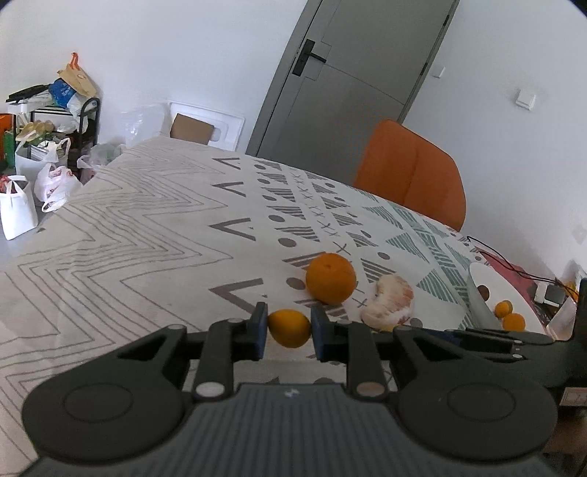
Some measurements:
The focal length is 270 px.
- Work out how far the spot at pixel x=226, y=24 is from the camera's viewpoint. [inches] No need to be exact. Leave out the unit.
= 44
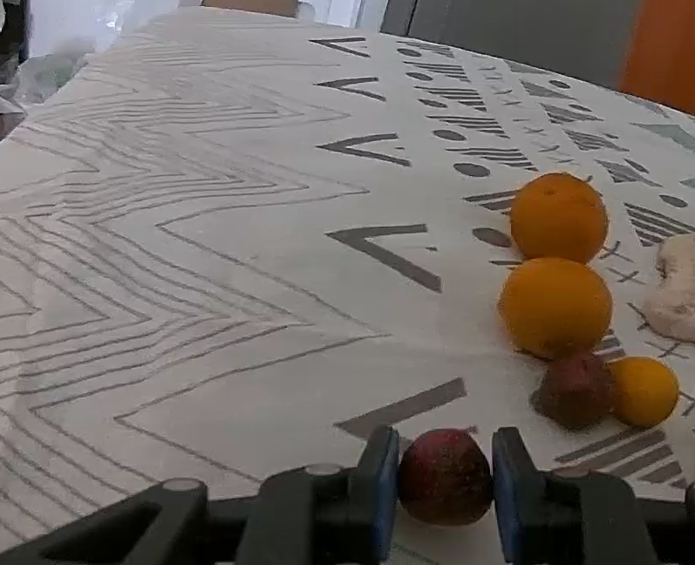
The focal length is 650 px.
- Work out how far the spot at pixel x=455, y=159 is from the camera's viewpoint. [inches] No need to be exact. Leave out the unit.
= 13
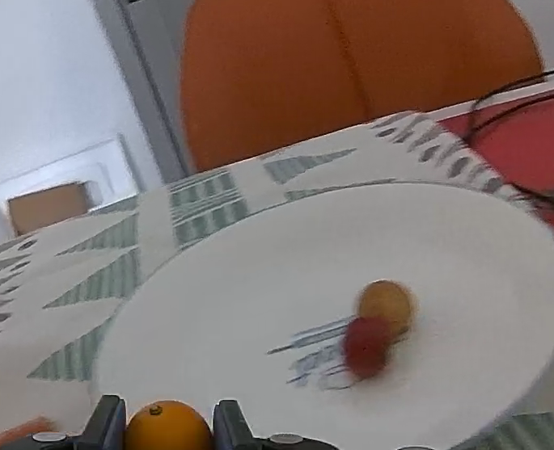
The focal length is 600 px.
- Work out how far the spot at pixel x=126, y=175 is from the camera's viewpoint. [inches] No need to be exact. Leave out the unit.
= 69
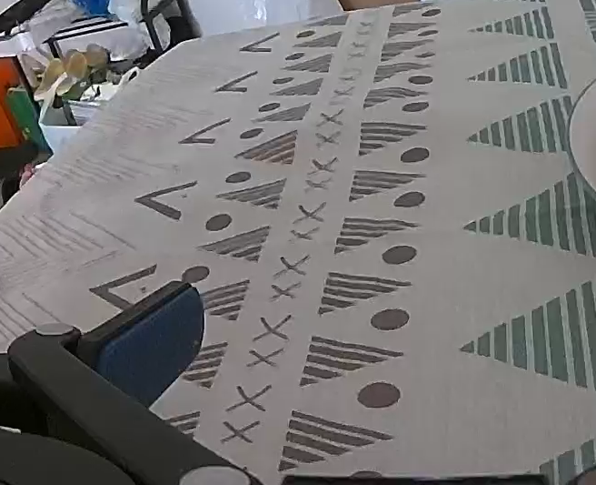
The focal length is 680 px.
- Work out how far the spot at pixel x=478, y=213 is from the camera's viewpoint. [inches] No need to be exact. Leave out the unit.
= 15
